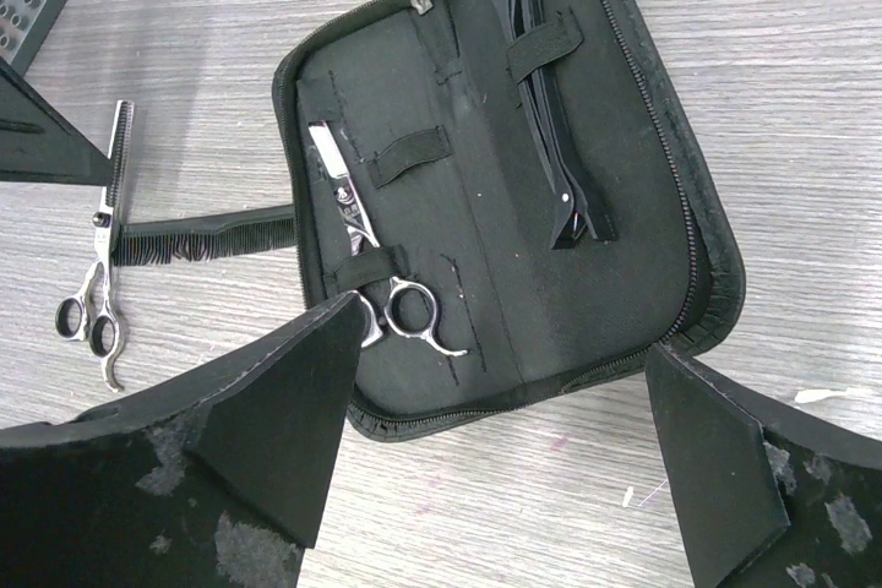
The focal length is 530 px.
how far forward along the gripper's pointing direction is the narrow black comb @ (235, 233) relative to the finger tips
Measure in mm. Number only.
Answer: 127
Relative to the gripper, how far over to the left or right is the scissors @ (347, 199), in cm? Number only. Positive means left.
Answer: +7.5
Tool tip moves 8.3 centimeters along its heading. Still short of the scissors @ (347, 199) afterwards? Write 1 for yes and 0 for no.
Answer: 1
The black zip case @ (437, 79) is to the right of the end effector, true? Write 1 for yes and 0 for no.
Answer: 0
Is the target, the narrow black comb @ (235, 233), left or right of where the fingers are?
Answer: left
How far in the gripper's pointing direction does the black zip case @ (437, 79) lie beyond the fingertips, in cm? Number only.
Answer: 16.4
